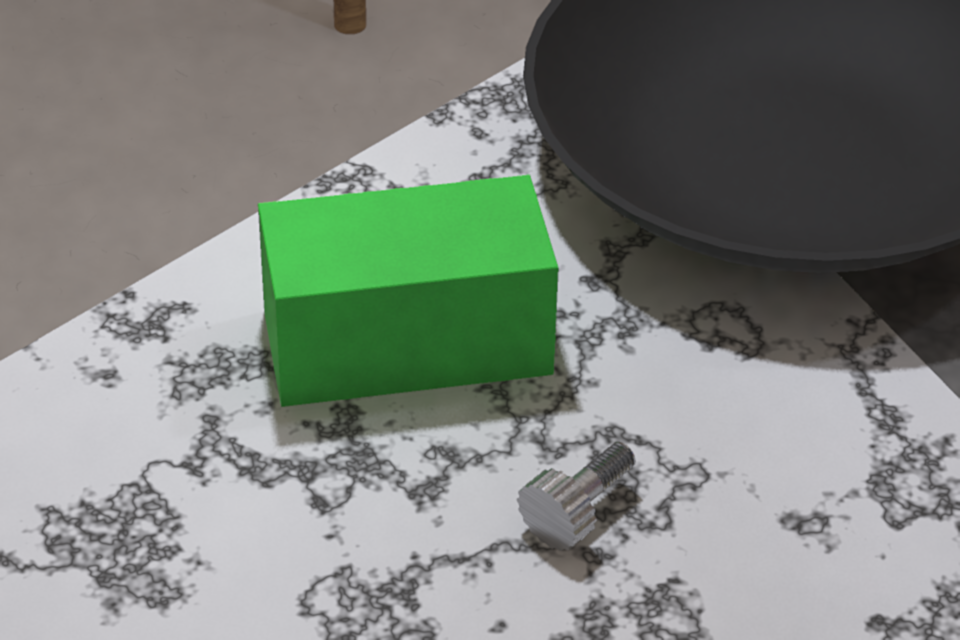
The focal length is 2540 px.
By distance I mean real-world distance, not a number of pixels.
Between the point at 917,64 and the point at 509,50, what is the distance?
4.613 feet

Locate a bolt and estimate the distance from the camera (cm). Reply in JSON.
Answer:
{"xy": [570, 498], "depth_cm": 61.5}

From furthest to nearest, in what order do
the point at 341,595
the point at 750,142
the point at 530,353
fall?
the point at 750,142 > the point at 530,353 > the point at 341,595

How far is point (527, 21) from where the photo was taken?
218.1cm

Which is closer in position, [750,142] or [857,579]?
[857,579]

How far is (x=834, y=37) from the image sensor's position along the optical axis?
0.768 meters

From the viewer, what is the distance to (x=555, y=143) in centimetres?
69.4

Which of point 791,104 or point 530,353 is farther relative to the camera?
point 791,104

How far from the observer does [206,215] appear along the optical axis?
78.31 inches

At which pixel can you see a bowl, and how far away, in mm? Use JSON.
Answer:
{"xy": [760, 123], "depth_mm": 744}

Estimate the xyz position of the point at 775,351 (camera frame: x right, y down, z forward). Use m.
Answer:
(0.079, 0.008, 0.680)

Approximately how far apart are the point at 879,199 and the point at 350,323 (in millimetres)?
168

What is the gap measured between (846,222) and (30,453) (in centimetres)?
23.5

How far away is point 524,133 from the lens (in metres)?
0.746

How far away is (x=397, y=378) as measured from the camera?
2.172ft

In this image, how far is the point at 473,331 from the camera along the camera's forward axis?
65.5cm

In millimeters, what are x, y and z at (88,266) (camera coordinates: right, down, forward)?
(-300, -41, 1943)

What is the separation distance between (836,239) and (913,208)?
27mm

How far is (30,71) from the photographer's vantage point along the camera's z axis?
2120 mm
